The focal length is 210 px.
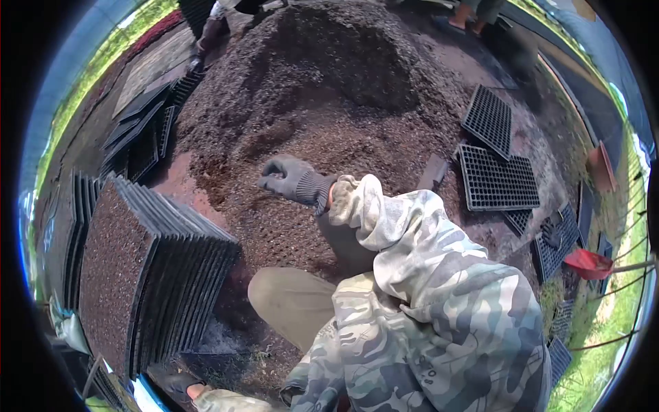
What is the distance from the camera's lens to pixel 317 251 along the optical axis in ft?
2.37

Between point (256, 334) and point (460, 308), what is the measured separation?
79.4 centimetres

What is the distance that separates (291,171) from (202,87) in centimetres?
96.2

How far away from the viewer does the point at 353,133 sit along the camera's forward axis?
79.7cm

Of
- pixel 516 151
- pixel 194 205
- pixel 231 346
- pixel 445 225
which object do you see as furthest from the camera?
pixel 516 151

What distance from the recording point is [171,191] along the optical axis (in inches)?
30.09

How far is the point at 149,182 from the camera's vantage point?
74.2 cm

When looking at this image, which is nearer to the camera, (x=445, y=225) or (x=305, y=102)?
(x=445, y=225)

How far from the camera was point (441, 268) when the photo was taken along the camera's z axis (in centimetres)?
19.5

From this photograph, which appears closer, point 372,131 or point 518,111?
point 372,131

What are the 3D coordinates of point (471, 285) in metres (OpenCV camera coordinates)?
(0.117, 0.070, 0.154)

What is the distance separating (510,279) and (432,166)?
748 millimetres

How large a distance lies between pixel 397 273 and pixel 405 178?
0.58 metres

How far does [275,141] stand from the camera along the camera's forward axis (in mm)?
781

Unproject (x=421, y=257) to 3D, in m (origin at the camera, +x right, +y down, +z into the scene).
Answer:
(0.101, 0.064, 0.253)

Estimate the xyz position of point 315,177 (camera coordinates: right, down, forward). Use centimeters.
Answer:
(-4.2, -4.7, 33.1)

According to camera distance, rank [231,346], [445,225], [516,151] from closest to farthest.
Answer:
1. [445,225]
2. [231,346]
3. [516,151]

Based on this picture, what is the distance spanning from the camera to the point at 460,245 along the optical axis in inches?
9.78

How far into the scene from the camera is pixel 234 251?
2.277 ft

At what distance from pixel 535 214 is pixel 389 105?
3.245ft

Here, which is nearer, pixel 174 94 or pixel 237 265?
pixel 237 265

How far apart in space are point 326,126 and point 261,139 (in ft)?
0.85

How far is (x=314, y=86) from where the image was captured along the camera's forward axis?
714 millimetres
